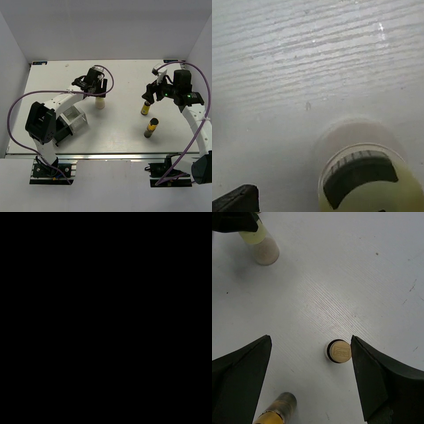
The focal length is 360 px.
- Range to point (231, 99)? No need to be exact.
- 258 millimeters.
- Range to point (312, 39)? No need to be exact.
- 254 millimeters.
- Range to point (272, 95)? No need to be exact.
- 257 millimeters.
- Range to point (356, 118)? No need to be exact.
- 254 millimeters.
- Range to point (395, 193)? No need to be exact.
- 148 millimeters.
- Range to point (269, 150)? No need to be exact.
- 258 millimeters.
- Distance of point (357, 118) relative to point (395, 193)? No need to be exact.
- 110 millimeters.
